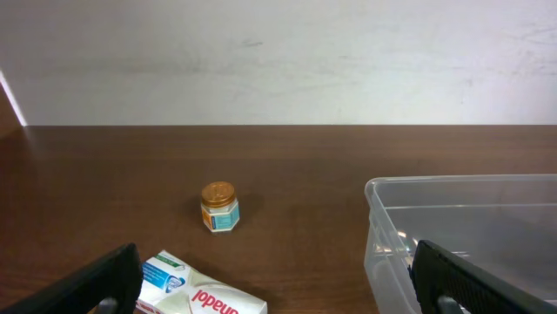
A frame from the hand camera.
Operator: Suppose two copies of the container at pixel column 486, row 215 slid sideways at the same speed in opposite directions. Which way, left or right, is the one that exits the photo last going?
[A] left
[B] right
Robot: A
Operator: Which side of the white toothpaste box at pixel column 180, row 291 would you tap to send it away from the middle of the picture, right or left?
[A] right
[B] left
Robot: A
